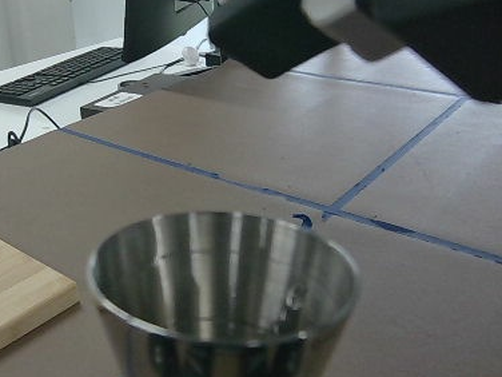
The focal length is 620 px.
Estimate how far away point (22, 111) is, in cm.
124.5
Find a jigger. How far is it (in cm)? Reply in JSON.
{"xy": [224, 308], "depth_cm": 23.4}
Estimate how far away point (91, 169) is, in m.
0.706
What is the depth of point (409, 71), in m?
0.989
